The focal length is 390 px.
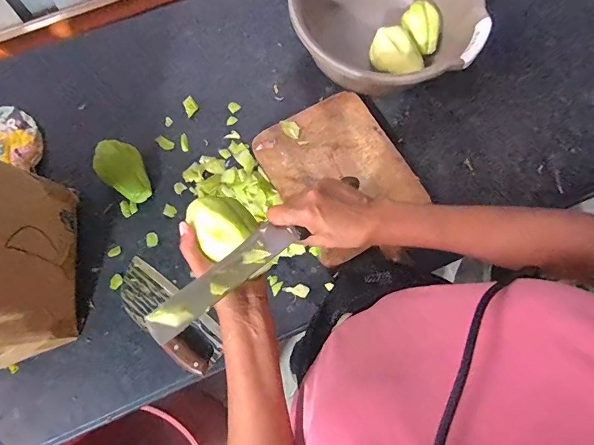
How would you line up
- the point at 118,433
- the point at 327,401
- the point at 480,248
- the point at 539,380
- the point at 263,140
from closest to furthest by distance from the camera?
the point at 539,380 < the point at 327,401 < the point at 480,248 < the point at 263,140 < the point at 118,433

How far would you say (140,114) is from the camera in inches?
30.71

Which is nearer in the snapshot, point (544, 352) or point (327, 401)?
point (544, 352)

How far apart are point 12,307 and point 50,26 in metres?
1.112

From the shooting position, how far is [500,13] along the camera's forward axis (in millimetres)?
889

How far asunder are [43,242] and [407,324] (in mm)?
542

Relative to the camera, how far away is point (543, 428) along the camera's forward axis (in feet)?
0.692

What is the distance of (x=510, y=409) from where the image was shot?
0.739 ft

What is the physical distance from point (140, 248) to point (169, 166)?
16.6 cm

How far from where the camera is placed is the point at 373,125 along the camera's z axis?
0.756m

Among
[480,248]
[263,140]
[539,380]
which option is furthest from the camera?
[263,140]

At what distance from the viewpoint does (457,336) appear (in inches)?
10.77

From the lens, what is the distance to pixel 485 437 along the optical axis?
22.1 centimetres

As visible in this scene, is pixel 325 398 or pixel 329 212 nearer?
pixel 325 398

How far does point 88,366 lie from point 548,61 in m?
1.096

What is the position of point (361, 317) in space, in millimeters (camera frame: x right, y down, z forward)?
(74, 109, 448)

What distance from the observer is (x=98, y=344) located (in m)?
0.676

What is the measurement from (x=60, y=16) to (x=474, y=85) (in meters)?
1.273

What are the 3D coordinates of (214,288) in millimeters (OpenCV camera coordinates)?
(-80, 64, 377)

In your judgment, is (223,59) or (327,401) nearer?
(327,401)

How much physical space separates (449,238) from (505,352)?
19.1 cm

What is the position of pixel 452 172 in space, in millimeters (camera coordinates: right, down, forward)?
(308, -100, 778)

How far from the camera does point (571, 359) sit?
0.745ft
